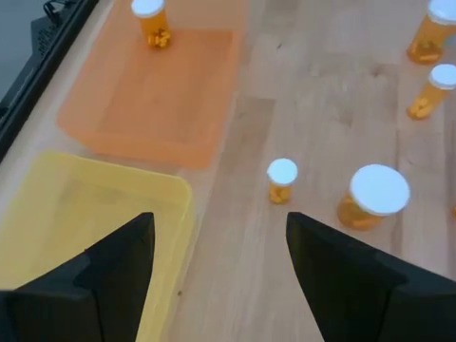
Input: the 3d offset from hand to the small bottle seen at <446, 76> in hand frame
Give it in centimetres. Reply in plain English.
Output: To bring the fingertips to the small bottle seen at <446, 76>, the gripper must move 23.6 centimeters right, 4.3 centimeters up and 21.7 centimeters forward.
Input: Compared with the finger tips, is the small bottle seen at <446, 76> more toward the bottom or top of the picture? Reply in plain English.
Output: The small bottle seen at <446, 76> is closer to the top edge than the finger tips.
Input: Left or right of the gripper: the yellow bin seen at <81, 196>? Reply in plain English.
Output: The yellow bin is positioned to the gripper's left.
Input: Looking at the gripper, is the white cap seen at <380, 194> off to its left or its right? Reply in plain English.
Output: Aligning the TCP with the white cap seen at <380, 194> requires a shift to the right.
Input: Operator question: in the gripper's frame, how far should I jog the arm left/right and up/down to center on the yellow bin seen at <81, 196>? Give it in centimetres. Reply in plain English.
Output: The sideways and vertical offset from the gripper's axis to the yellow bin seen at <81, 196> is 15.1 centimeters left and 9.9 centimeters down.
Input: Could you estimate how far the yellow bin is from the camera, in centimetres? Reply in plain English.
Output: The yellow bin appears at a camera distance of 37.8 centimeters.
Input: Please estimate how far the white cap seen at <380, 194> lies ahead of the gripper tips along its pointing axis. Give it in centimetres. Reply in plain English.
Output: In the gripper's forward direction, the gap from the tips to the white cap seen at <380, 194> measures 13.9 centimeters.
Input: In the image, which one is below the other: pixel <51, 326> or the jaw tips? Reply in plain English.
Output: In the image, pixel <51, 326> is below the jaw tips.
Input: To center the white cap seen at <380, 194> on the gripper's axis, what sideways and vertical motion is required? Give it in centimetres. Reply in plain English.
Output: The alignment correction needed for the white cap seen at <380, 194> in gripper coordinates is 14.5 centimeters right and 4.8 centimeters down.
